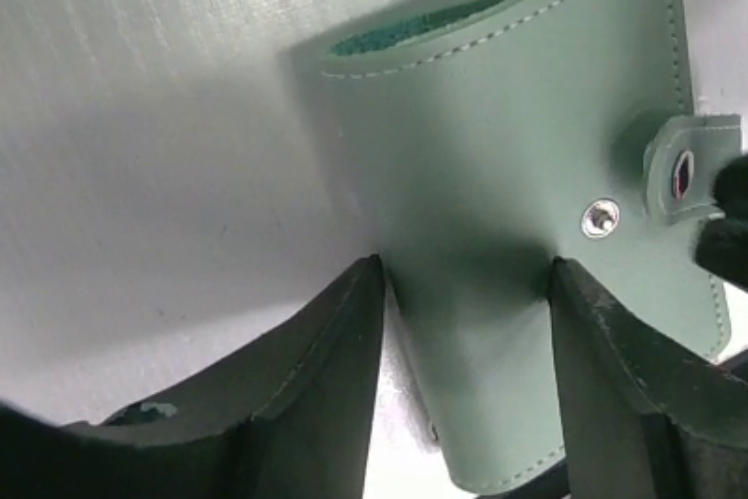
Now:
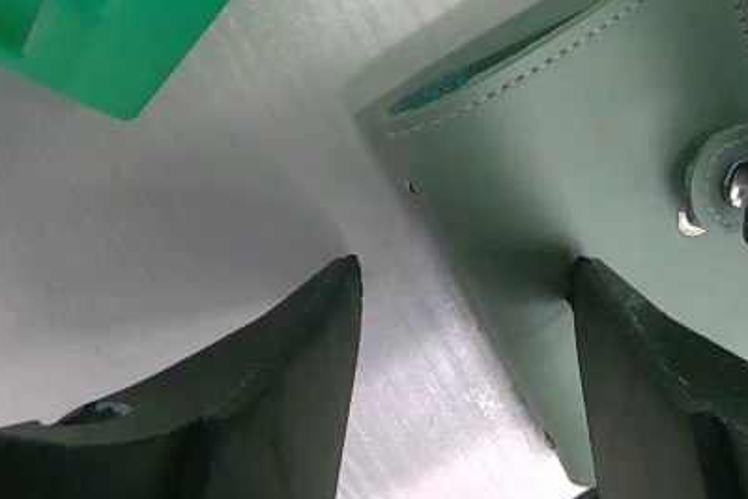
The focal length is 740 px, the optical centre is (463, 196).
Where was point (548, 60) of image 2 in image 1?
[506, 27]
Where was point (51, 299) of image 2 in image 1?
out of view
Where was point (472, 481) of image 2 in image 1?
hidden
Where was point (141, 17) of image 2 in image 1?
out of view
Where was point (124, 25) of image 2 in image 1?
out of view
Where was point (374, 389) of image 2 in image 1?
hidden
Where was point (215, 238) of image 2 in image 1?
[118, 154]
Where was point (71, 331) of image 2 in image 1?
out of view
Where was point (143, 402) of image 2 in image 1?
on the gripper
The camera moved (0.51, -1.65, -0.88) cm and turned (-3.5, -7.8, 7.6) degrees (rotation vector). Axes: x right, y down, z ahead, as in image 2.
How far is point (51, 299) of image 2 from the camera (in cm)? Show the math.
Same point in image 1: out of view, so can't triangulate
Depth by eye ≈ 13.6 cm
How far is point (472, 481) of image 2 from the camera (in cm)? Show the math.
Same point in image 1: hidden, so can't triangulate
Depth by eye ≈ 18.4 cm
